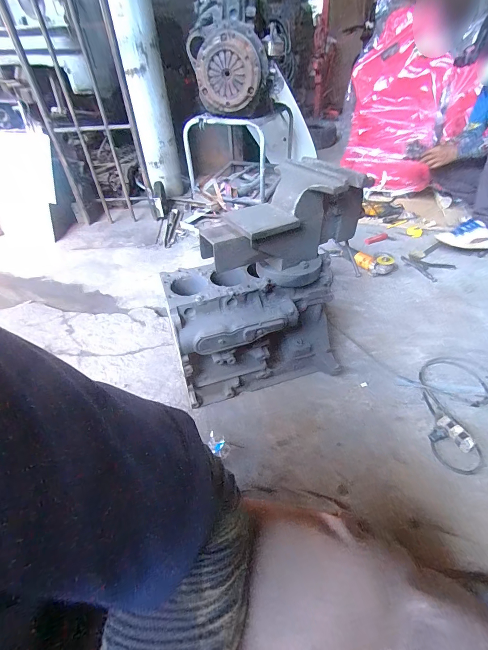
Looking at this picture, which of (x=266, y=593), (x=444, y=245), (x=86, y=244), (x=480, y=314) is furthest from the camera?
(x=86, y=244)

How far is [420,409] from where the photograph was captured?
2.923ft

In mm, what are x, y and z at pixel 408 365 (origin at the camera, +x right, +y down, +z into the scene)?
(521, 129, 1016)

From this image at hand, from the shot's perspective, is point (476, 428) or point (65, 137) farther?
point (65, 137)

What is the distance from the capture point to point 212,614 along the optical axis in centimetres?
21.0

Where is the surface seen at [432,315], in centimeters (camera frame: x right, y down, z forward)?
(70.9, -3.7, 119.9)

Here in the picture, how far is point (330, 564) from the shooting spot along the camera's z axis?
0.247 meters

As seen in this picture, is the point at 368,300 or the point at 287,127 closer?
the point at 368,300

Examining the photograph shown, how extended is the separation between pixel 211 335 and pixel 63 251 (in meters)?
1.446

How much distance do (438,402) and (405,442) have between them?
17.6 centimetres

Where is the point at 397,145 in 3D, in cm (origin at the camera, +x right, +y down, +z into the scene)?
(101.4, -118.6, 210.7)

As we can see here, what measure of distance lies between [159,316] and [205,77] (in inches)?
47.86

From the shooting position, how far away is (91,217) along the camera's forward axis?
2118 millimetres

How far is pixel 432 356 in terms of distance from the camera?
103.8 cm

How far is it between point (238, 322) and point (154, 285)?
2.717 ft

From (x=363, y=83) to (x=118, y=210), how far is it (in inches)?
71.91

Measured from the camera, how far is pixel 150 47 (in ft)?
5.848

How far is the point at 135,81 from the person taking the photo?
6.254 feet

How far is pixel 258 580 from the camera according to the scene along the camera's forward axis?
250mm

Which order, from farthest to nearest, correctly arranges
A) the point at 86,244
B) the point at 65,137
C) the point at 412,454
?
1. the point at 65,137
2. the point at 86,244
3. the point at 412,454

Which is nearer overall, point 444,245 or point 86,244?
point 444,245

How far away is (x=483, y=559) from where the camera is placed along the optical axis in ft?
2.056

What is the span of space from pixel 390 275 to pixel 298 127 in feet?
5.092
